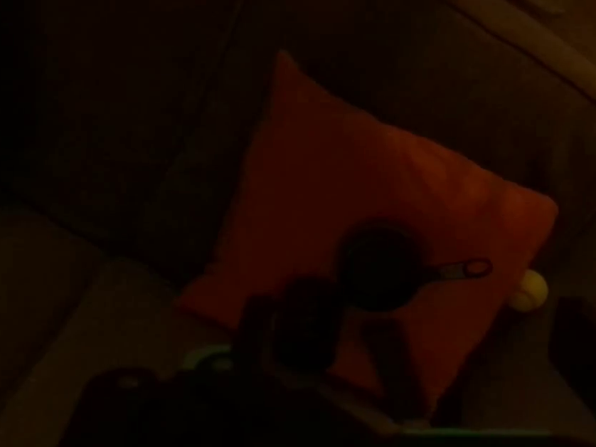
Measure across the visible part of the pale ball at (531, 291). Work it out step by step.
True size ≈ 6.3 cm
Opposite edges: (520, 312), (541, 275)
Size in pixels = √((541 − 520)² + (312 − 275)²) = 43 px
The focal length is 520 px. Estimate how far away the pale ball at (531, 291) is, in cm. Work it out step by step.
Depth = focal length × true size / size in pixels = 520 × 6.3 / 43 = 76.2 cm
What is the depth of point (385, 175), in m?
0.636
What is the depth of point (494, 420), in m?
0.762
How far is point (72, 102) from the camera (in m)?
0.733
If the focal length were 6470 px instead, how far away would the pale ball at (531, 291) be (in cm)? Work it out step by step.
Depth = focal length × true size / size in pixels = 6470 × 6.3 / 43 = 947.9 cm
